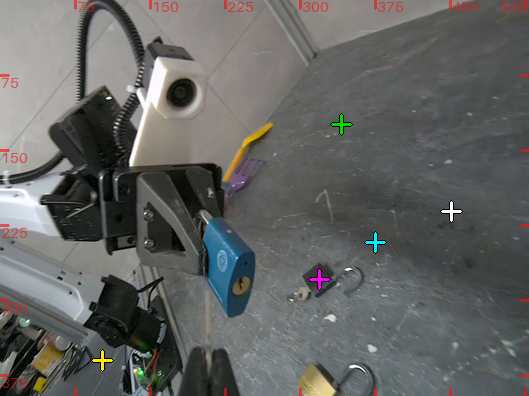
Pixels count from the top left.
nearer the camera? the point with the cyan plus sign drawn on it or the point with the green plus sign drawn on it The point with the cyan plus sign drawn on it
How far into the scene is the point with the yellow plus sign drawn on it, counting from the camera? Roughly 57.8 cm
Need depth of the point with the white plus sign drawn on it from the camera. Roughly 33.9 cm
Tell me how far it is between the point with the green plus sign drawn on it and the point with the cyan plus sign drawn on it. Roughly 25.7 cm
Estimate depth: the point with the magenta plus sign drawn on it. Roughly 36.8 cm
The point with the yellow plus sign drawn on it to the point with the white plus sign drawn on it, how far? Roughly 68.8 cm
